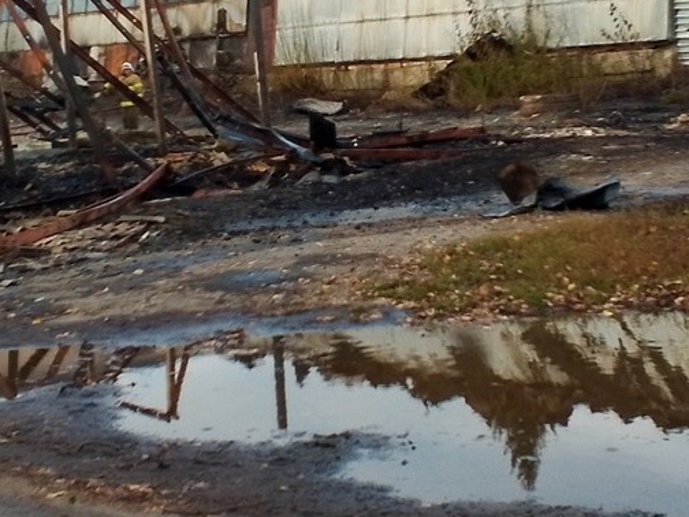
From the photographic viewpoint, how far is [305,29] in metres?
32.4

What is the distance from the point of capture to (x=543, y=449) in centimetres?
691

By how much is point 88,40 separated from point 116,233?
83.2ft

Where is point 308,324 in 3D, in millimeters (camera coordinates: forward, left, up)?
(9707, 228, -411)

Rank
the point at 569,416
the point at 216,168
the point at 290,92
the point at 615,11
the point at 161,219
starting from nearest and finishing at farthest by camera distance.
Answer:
the point at 569,416 → the point at 161,219 → the point at 216,168 → the point at 615,11 → the point at 290,92

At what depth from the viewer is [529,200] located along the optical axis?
44.9ft

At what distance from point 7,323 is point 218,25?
80.3 ft

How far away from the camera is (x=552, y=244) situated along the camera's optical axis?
10.8 m

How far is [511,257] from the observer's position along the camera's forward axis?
10.6 metres

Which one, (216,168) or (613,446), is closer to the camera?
(613,446)

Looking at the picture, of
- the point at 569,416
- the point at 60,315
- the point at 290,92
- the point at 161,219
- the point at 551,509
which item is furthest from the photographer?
the point at 290,92

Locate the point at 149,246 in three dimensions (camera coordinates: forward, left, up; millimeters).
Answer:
(13256, 1671, 103)

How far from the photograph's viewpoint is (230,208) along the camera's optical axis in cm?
1489

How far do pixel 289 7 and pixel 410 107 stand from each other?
6.42 meters

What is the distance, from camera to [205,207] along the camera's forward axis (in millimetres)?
14903

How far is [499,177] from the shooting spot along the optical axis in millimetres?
14026

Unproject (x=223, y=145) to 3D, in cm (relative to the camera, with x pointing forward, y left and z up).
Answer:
(1792, 141, 131)

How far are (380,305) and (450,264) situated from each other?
2.72ft

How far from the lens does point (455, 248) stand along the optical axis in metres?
11.1

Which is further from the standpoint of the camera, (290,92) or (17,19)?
(290,92)

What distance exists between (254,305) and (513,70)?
16679 mm

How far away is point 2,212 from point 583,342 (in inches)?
310
